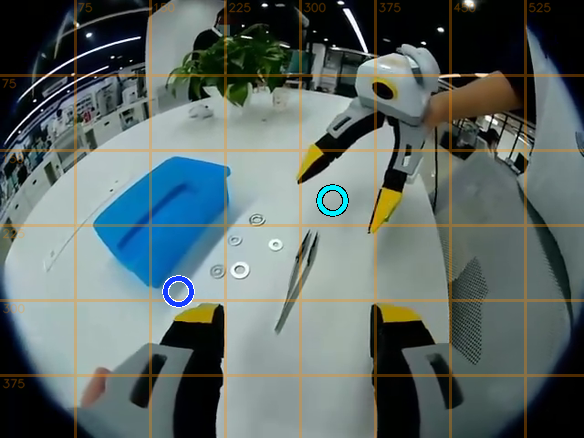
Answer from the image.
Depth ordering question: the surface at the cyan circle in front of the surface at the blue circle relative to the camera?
no
